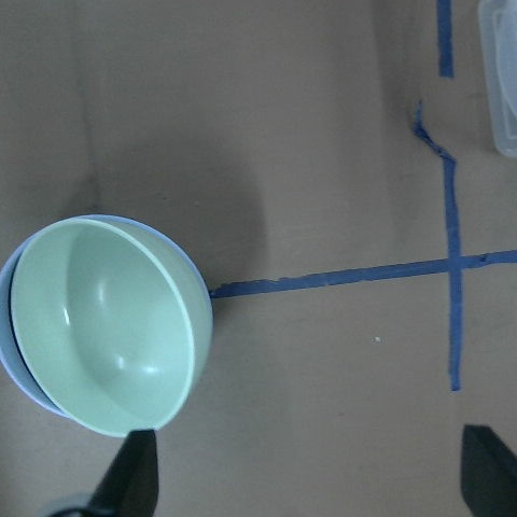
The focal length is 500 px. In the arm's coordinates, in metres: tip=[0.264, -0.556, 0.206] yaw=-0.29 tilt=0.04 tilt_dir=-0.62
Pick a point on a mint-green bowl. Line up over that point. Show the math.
Mint-green bowl: at (112, 309)
Spot straight below the gripper: (275, 306)
Error right in the picture ~ -0.116 m
Error up in the picture ~ 0.004 m
Picture right, in the arm's axes = (cos(yaw), sin(yaw)) = (cos(-0.29), sin(-0.29)) = (0.958, -0.286)
Picture up, in the arm's axes = (-sin(yaw), cos(yaw)) = (0.286, 0.958)
Move = error right * picture right + error up * picture up = -0.116 * (0.958, -0.286) + 0.004 * (0.286, 0.958) = (-0.110, 0.037) m
Target = tip + move = (0.264, -0.556) + (-0.110, 0.037) = (0.154, -0.519) m
Length of the move = sqrt((-0.110)**2 + 0.037**2) = 0.116 m
Lined up to begin with (within 0.02 m)? 0.116 >= 0.02, so no
